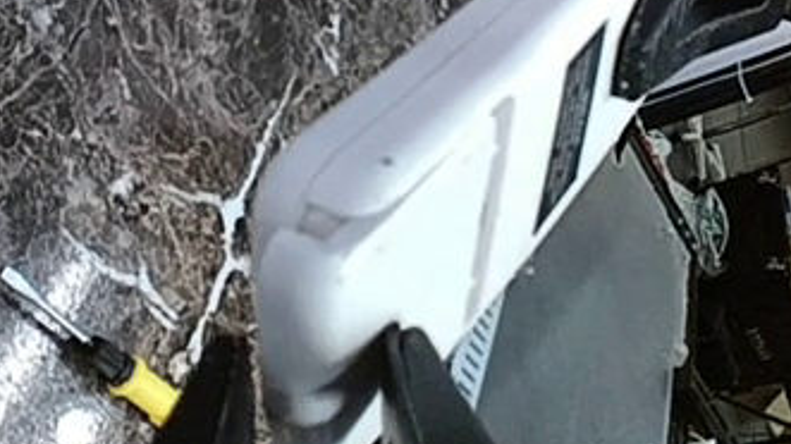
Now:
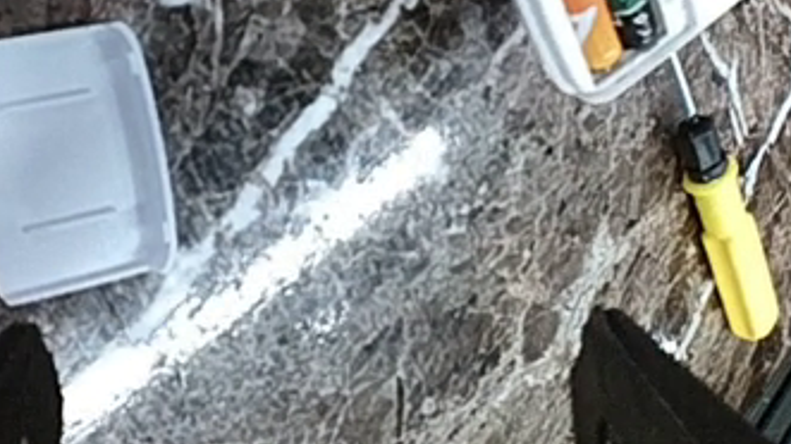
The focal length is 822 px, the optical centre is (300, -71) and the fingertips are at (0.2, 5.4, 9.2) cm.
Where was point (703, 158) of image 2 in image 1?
[107, 371]
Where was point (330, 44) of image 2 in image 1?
out of view
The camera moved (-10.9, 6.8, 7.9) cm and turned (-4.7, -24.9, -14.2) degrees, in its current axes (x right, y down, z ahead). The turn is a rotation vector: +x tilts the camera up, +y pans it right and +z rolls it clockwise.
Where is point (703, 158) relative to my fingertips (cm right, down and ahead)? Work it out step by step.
Same point in image 1: (107, 371)
Lens distortion: too large to triangulate
Estimated depth: about 22.8 cm
Right of the camera: about 12.5 cm
Down from the camera: about 7.1 cm
Offset = (right, down, depth) - fingertips = (12.5, 7.1, 22.8) - (0.2, 5.4, 9.2) = (12.3, 1.7, 13.6) cm
Between the fingers? no
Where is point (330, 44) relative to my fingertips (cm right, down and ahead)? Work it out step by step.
Same point in image 1: out of view, so can't triangulate
Estimated depth: about 18.0 cm
Right of the camera = (x - centre x) * depth / focal length = (330 - 300) * 18.0 / 822 = 0.7 cm
Down from the camera = (y - centre y) * depth / focal length = (44 - (-71)) * 18.0 / 822 = 2.5 cm
Offset = (right, down, depth) - fingertips = (0.7, 2.5, 18.0) - (0.2, 5.4, 9.2) = (0.5, -2.9, 8.8) cm
Between the fingers? no
